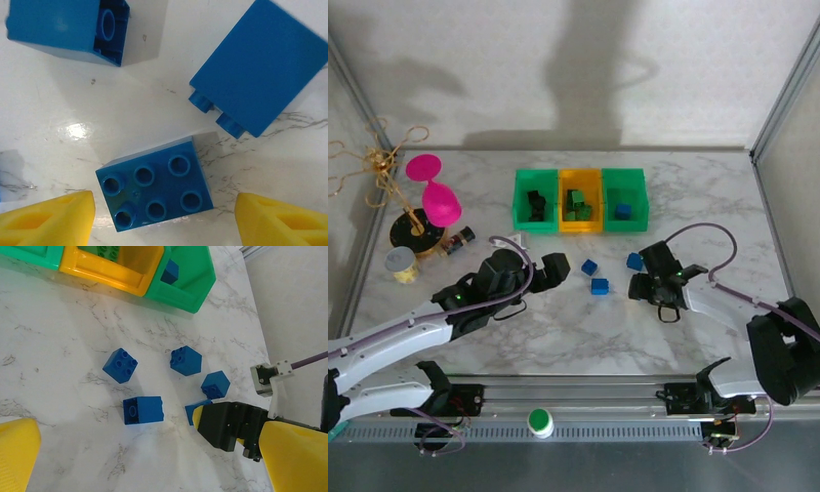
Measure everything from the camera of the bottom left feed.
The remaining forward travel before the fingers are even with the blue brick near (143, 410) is 0.130m.
